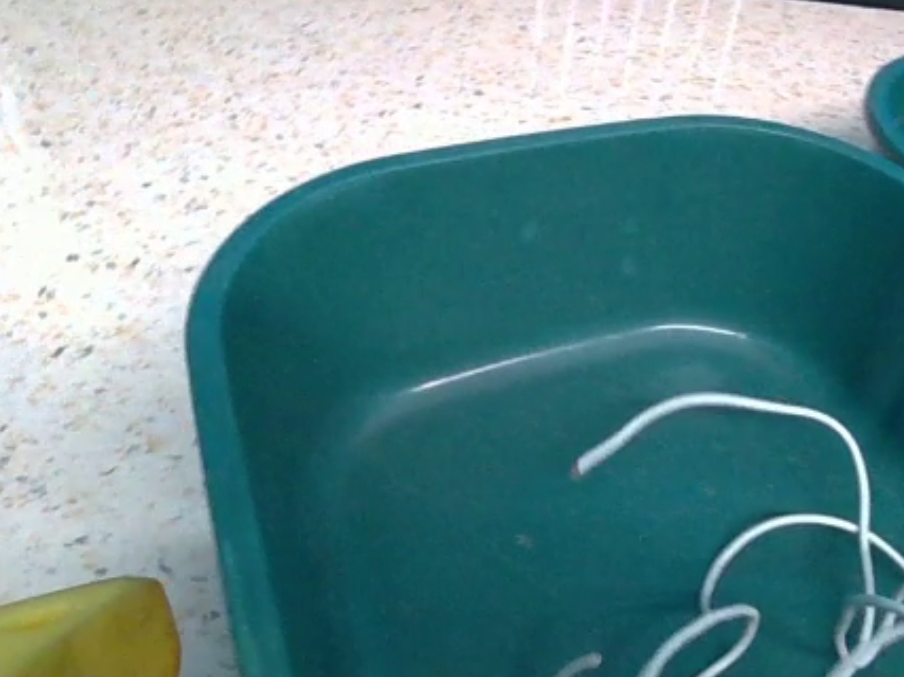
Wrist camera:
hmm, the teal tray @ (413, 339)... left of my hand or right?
Going by the photo, left.
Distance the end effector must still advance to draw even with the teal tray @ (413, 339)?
4.2in or so.
